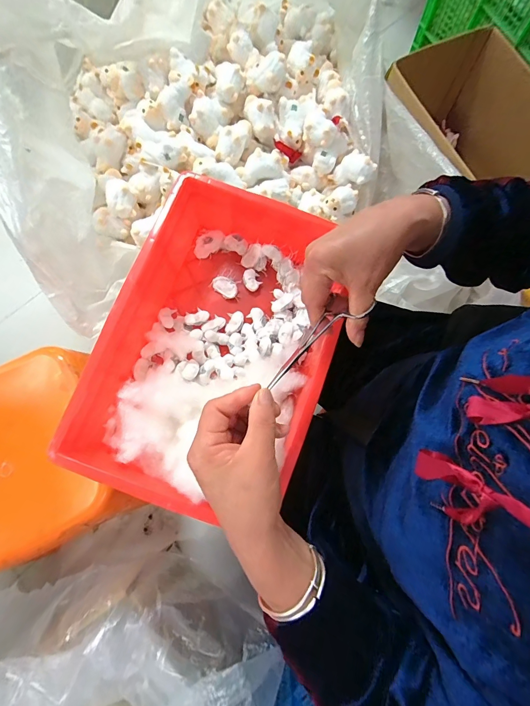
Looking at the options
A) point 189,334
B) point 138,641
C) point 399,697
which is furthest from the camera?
point 138,641

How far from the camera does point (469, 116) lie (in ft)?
3.142

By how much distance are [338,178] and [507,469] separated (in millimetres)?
865

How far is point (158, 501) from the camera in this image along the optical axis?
0.337 m

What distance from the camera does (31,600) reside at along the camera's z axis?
583mm

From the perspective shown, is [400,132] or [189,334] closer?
[189,334]

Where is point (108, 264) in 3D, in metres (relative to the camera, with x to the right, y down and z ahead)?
(-0.344, -0.193, 0.731)

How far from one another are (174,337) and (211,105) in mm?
742

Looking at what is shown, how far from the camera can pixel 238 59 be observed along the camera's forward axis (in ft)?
2.895

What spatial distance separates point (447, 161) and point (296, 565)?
842mm

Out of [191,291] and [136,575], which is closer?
[191,291]

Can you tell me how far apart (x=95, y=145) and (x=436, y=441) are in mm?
974

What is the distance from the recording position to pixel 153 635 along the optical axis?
0.517 m

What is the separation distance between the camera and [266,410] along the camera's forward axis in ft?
0.899

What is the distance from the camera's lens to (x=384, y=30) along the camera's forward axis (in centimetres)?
120.0

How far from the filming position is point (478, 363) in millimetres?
296

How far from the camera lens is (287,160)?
35.40 inches

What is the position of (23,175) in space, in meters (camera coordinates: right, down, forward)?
(-0.403, -0.296, 0.555)

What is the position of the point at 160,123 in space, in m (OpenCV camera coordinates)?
(-0.267, -0.583, 0.848)

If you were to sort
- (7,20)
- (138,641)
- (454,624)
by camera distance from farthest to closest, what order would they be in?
(7,20) > (138,641) > (454,624)

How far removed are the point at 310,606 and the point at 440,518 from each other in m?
0.127

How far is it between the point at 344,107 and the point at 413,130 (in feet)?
0.697

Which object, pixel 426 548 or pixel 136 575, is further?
pixel 136 575
